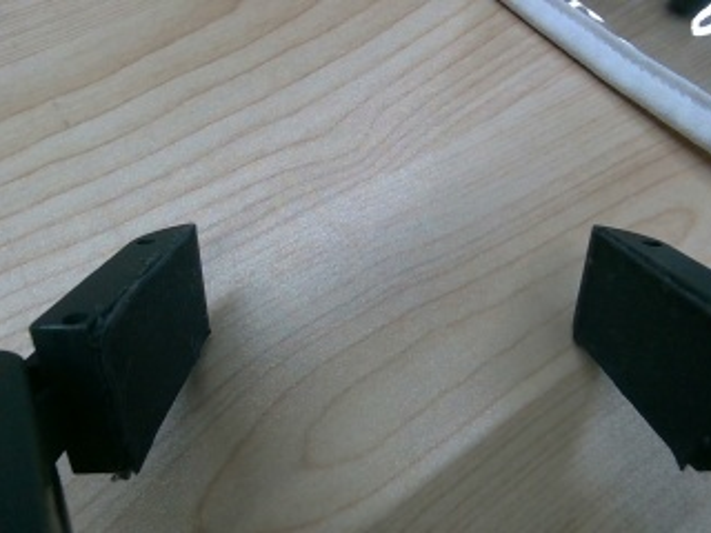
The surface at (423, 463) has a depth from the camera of 0.092 m.
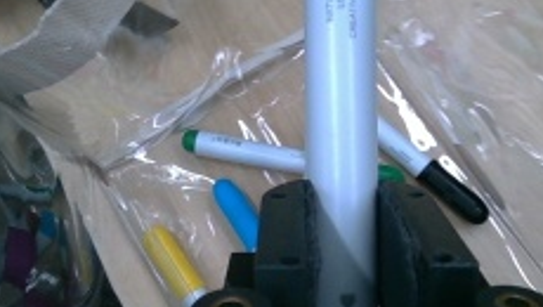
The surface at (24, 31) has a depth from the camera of 0.365 m.
